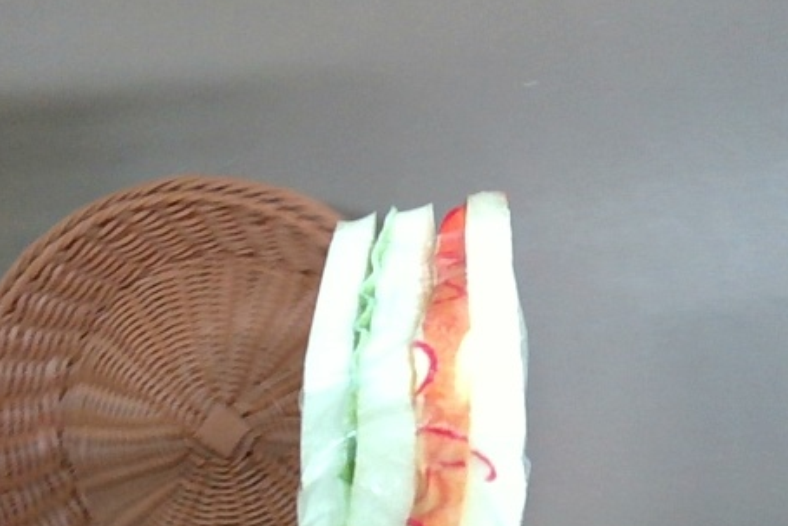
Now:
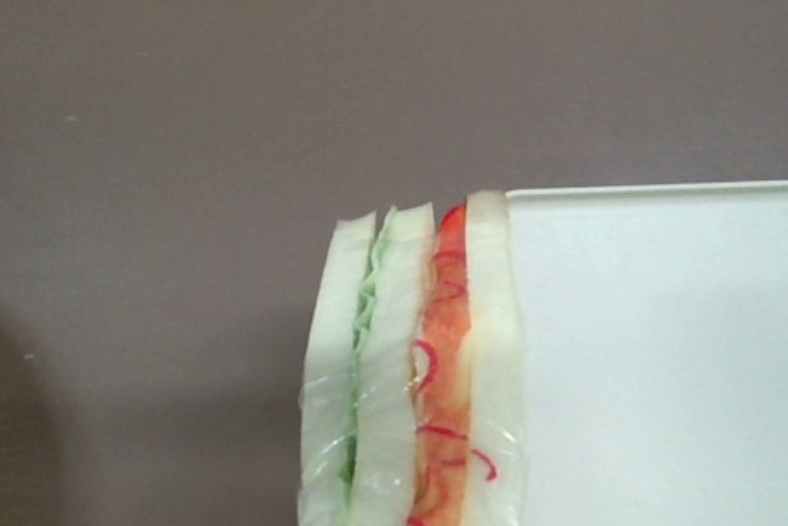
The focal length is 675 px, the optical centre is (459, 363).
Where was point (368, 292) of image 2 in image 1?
moved
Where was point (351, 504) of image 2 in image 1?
moved
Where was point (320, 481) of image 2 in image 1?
moved
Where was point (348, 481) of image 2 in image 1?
moved
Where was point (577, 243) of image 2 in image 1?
out of view
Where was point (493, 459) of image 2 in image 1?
moved
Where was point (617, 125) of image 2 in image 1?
out of view
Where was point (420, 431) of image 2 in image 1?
moved
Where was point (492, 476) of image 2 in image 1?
moved
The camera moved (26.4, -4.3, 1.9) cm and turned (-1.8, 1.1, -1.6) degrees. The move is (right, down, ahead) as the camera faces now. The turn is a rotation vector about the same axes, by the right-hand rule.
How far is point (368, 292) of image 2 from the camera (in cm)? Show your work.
In image 1: it moved, so can't triangulate
Depth ≈ 17.2 cm
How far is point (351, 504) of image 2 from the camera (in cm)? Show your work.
In image 1: it moved, so can't triangulate
Depth ≈ 13.6 cm
